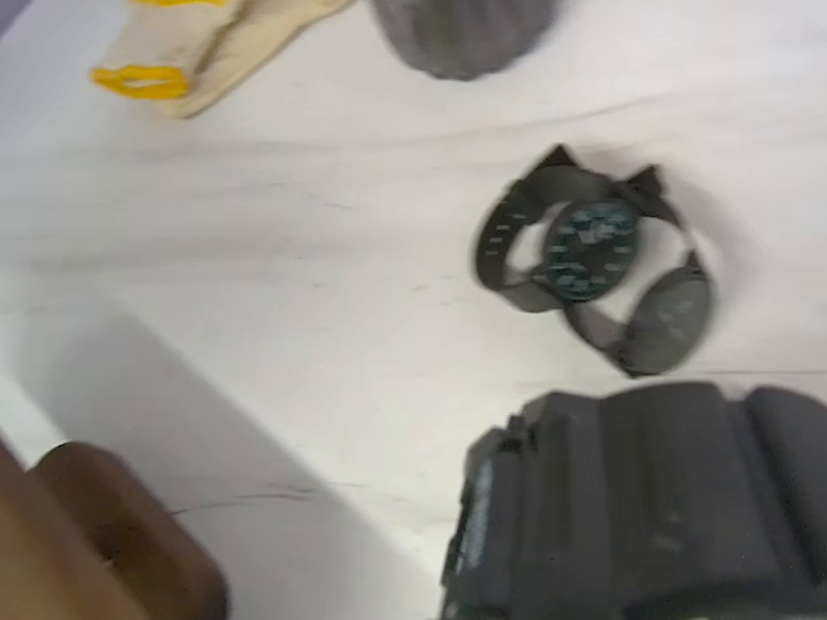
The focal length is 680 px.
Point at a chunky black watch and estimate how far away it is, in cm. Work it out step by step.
Position in the image: (591, 248)
Endpoints: (508, 190), (710, 312)
Span in the image = sqrt((710 - 508)^2 + (312 - 190)^2) = 236 px
Real span: about 9.7 cm
Distance = focal length * real span / span in the image = 680 * 9.7 / 236 = 27.9 cm
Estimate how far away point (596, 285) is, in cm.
26.4
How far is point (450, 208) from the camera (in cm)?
32.9
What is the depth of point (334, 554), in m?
0.280
